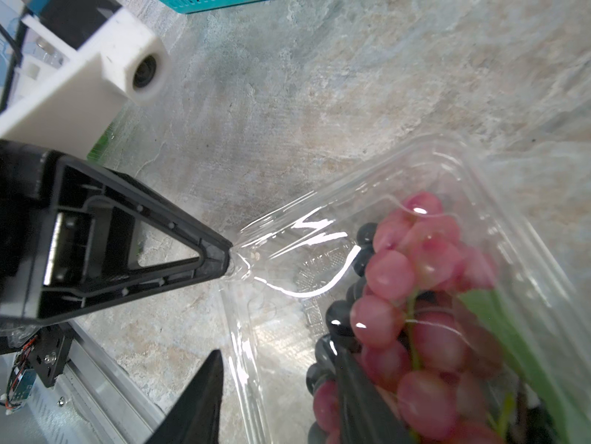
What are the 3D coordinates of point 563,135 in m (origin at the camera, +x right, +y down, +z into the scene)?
(0.155, -0.046, 0.150)

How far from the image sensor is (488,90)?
168mm

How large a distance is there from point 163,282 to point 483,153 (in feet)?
0.682

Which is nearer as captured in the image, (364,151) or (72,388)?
(364,151)

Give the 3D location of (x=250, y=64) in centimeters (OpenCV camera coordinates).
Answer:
(-4.9, -15.8, 26.6)

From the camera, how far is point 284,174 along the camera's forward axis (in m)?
0.226

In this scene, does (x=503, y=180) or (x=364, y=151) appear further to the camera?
(x=364, y=151)

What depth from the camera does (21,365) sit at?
1.078 feet

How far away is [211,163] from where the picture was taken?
0.267 meters

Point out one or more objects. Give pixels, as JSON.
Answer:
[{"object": "clear container", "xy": [447, 161]}]

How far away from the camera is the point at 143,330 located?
27.2cm

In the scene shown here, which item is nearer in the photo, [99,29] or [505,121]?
[99,29]

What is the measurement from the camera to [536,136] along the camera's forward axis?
15.5 centimetres

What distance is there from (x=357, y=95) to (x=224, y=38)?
0.622ft

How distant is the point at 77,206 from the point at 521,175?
0.243 m

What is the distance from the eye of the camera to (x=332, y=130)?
0.212 metres

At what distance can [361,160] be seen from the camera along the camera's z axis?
0.196m

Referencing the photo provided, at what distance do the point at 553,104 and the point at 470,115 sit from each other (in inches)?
1.59
